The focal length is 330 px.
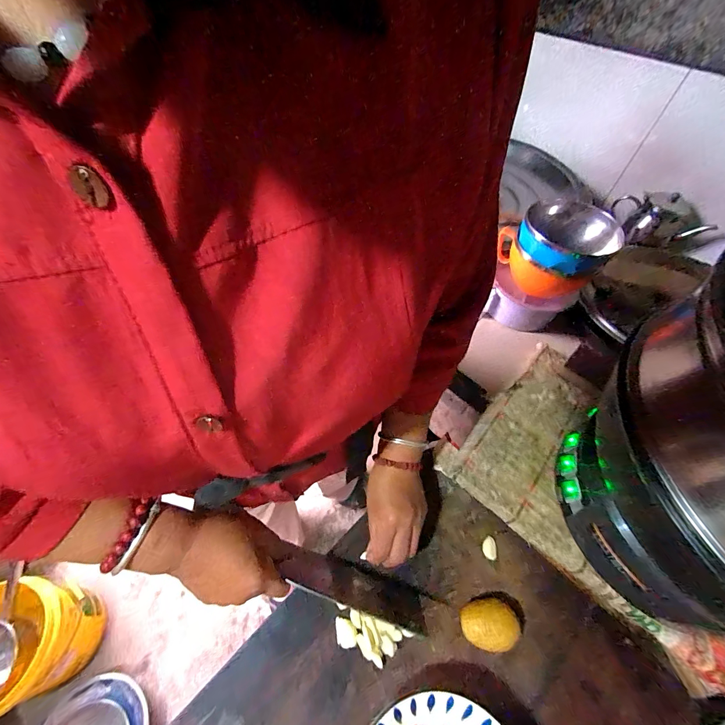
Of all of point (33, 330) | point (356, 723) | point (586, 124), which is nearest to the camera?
point (33, 330)

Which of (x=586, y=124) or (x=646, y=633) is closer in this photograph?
(x=646, y=633)

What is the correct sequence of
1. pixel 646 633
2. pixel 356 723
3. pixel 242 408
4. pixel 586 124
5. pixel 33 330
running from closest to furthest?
pixel 33 330, pixel 242 408, pixel 356 723, pixel 646 633, pixel 586 124

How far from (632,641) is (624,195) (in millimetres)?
844

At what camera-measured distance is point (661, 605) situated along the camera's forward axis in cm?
32.1

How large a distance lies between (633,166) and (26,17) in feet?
3.319

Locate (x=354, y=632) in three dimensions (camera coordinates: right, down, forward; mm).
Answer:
(-9, 319, 387)

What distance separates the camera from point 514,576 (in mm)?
428

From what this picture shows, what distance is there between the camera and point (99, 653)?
2.994ft

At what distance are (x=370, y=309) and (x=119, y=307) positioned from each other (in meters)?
0.112

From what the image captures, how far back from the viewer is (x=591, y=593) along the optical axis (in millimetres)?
412

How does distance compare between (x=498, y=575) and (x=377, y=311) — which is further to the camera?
(x=498, y=575)

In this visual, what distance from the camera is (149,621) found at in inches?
38.83

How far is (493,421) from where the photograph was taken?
50.7cm

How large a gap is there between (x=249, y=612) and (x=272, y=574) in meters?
0.909

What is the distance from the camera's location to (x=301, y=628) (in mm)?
394

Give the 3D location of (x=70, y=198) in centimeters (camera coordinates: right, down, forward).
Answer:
(-9.9, -5.5, 11.1)

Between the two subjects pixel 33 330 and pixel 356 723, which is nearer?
pixel 33 330

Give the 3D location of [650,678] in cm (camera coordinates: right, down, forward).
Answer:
(32.6, 35.7, 37.1)

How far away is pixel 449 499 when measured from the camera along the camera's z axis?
483 mm

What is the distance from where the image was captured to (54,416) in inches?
5.60

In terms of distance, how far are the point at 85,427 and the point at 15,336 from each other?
0.154 feet

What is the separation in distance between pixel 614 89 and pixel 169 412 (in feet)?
3.639
